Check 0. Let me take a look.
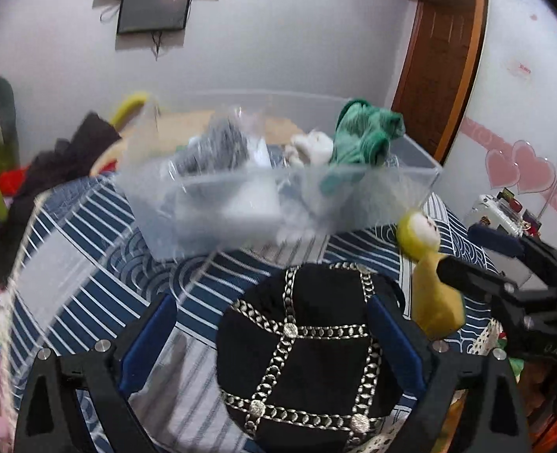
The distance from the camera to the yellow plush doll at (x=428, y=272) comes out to 0.152 meters.
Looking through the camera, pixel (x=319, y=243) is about 0.198 meters away.
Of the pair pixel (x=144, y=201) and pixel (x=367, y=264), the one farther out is pixel (x=367, y=264).
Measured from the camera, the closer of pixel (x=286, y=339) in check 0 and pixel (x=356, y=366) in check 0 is pixel (x=356, y=366) in check 0.
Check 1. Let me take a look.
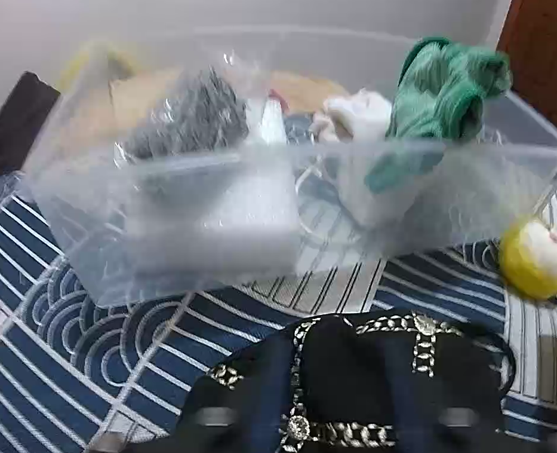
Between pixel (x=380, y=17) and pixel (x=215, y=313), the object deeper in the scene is pixel (x=380, y=17).
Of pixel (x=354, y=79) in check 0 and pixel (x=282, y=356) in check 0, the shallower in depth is pixel (x=282, y=356) in check 0.
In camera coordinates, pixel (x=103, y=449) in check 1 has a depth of 0.065 meters.
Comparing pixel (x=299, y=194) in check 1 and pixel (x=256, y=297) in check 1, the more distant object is pixel (x=256, y=297) in check 1.
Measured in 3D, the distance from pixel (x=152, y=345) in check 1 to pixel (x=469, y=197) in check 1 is 0.157 meters.
